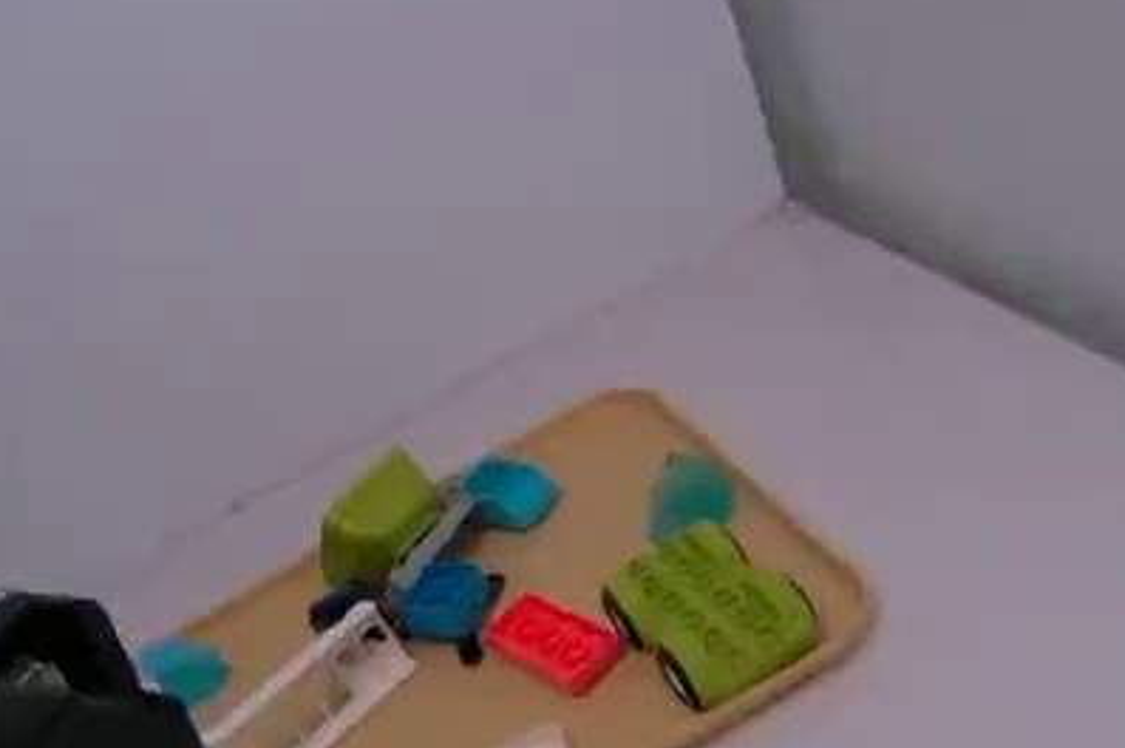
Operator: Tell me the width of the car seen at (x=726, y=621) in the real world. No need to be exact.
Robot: 6cm, roughly.
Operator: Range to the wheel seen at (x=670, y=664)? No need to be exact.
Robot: I'd say 44cm.
